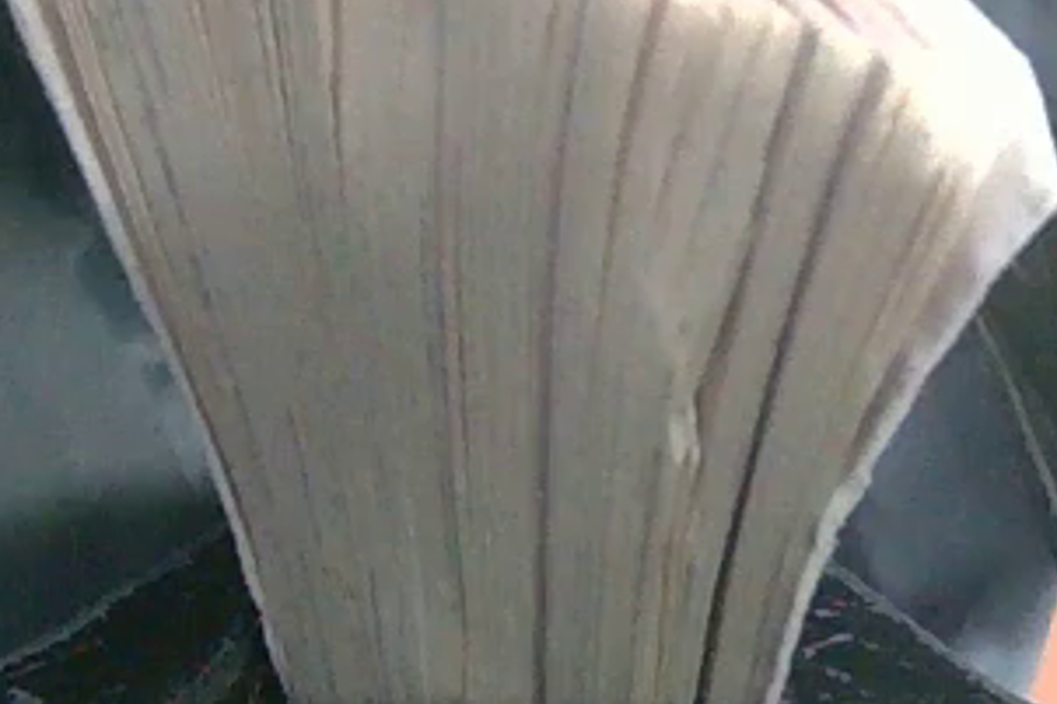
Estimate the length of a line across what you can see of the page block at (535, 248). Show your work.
Real size ≈ 4.4 cm
Endpoints: (178, 372), (1032, 76)
Apparent size = sqrt((1032 - 178)^2 + (372 - 76)^2) = 904 px
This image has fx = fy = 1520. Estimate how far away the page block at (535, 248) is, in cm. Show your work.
Depth = focal length * real size / apparent size = 1520 * 4.4 / 904 = 7.4 cm
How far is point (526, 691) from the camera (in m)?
0.080
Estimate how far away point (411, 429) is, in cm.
7.5
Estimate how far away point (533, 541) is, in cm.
7.6
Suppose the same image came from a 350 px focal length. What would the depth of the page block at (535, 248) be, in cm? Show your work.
Depth = focal length * real size / apparent size = 350 * 4.4 / 904 = 1.7 cm
